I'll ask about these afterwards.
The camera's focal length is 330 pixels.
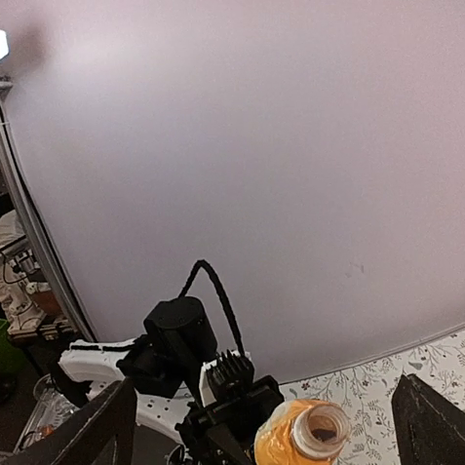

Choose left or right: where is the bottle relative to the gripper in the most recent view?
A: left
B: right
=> B
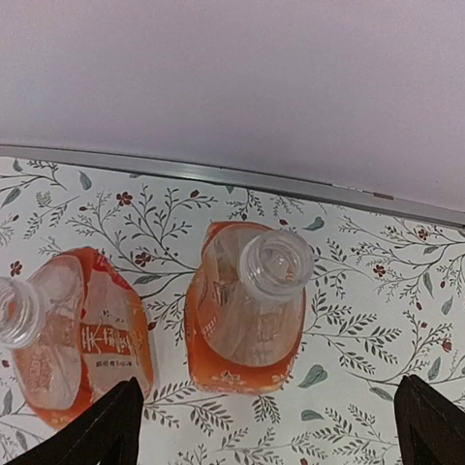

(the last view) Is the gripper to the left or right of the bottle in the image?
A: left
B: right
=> B
